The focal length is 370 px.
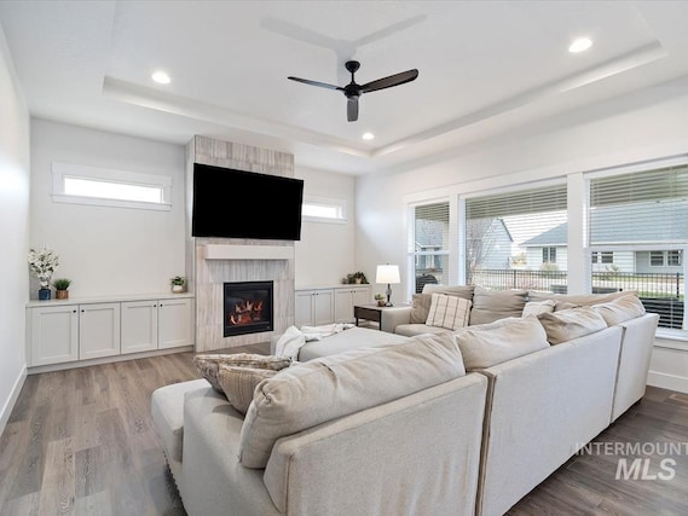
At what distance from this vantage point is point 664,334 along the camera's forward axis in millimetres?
3516

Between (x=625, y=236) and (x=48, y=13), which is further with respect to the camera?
(x=625, y=236)

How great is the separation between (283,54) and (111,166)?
2888 mm

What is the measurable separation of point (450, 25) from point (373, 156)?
3.00 m

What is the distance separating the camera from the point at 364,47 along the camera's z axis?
10.0 feet

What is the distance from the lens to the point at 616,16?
8.83ft

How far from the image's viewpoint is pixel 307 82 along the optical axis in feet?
9.67

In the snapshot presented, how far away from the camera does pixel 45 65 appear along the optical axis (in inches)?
118

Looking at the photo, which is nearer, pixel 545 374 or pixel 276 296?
pixel 545 374

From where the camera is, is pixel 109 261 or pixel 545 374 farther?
pixel 109 261

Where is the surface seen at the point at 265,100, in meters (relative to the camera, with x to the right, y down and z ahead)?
(-0.87, -1.73, 4.00)

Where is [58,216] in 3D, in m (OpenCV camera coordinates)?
(-3.37, -0.49, 4.26)

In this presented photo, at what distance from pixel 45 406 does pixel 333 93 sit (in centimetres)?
384

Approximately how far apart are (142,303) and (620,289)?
17.5 ft

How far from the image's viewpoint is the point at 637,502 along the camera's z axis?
1.88 meters

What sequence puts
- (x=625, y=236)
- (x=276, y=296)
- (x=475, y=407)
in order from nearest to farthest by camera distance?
(x=475, y=407)
(x=625, y=236)
(x=276, y=296)

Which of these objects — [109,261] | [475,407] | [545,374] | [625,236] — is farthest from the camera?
[109,261]

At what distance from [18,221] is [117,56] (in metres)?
1.75

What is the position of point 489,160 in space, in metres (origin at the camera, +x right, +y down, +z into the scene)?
(1.91, -1.30, 4.88)

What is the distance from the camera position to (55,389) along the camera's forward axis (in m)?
3.35

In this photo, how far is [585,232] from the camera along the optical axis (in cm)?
405

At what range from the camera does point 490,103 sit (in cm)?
414

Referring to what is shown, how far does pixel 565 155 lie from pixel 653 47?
1.24m
